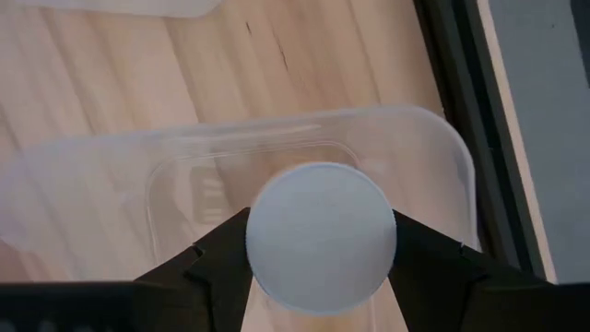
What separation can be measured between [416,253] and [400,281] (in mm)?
14

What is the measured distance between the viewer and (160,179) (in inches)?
6.55

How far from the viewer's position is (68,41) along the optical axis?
157mm

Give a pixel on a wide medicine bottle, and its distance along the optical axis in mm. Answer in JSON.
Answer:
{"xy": [321, 236], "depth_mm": 88}

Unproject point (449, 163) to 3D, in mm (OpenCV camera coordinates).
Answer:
(92, -2, 175)

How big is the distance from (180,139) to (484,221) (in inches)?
7.11

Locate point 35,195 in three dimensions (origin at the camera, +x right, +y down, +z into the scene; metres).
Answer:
(-0.142, 0.016, 0.163)

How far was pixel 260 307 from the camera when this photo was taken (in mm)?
176

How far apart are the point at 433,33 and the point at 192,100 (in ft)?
0.447

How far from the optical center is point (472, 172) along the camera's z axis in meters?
0.176

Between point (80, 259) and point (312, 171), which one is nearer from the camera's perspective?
point (312, 171)

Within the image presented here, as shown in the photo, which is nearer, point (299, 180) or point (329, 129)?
point (299, 180)

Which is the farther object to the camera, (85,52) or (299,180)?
(85,52)

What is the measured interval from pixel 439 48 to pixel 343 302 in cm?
14.2

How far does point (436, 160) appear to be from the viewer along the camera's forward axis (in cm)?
17.4

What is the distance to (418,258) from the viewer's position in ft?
0.257

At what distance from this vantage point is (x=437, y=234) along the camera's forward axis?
81 mm

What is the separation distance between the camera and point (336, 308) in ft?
0.290
